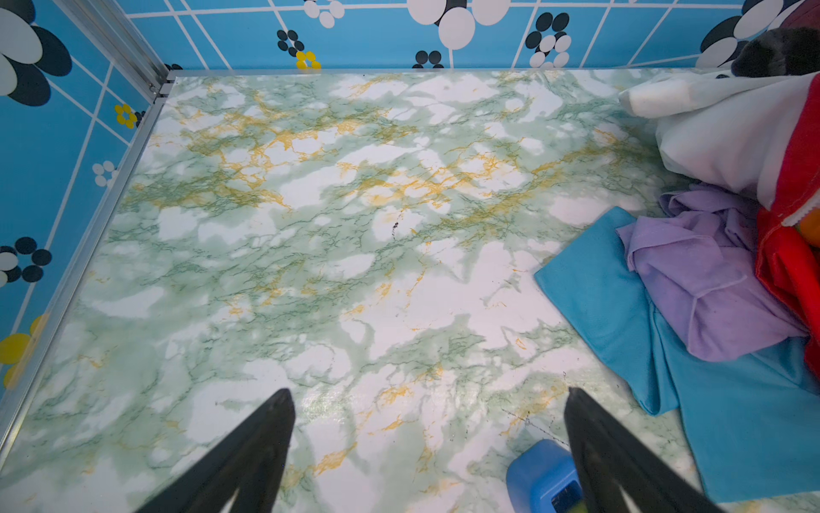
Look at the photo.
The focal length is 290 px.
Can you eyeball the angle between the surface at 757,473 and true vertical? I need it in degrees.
About 89 deg
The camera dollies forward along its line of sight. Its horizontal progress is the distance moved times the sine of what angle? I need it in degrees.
About 22 deg
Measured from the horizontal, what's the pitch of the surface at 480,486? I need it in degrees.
About 0 deg
